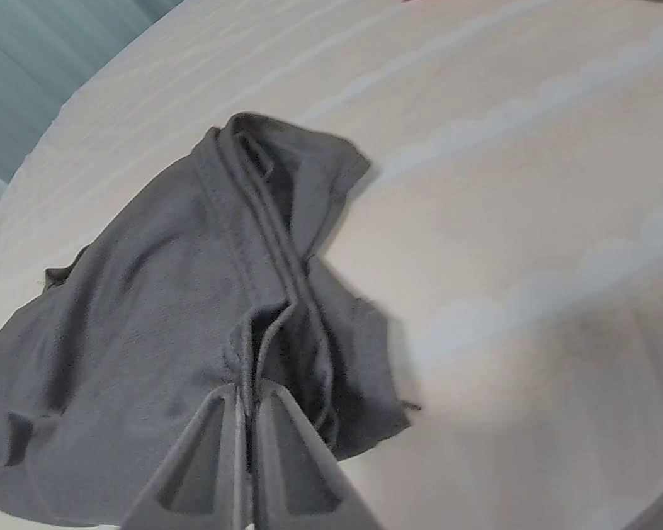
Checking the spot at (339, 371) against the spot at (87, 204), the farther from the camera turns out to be the spot at (87, 204).
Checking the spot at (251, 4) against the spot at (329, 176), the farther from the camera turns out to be the spot at (251, 4).
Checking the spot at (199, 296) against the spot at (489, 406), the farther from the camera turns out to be the spot at (199, 296).
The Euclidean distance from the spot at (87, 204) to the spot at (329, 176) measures 308 mm.
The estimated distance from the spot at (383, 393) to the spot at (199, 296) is 79 mm.
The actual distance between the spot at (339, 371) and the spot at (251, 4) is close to 506 mm.
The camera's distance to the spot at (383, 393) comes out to 104 mm.
